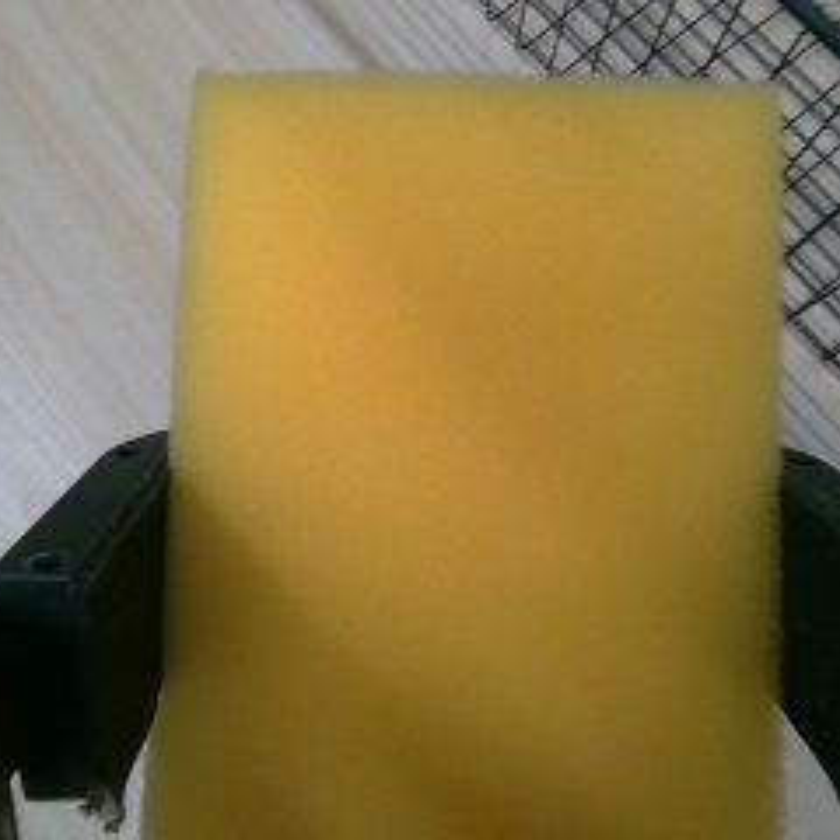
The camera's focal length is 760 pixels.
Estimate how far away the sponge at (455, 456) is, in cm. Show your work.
Real size ≈ 6.7 cm
Endpoints: (173, 456), (778, 456)
Size in pixels = 778 - 173 = 605 px
Depth = focal length · real size / size in pixels = 760 · 6.7 / 605 = 8.4 cm
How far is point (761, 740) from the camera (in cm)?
8.1
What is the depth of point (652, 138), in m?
0.08
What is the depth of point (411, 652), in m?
0.08
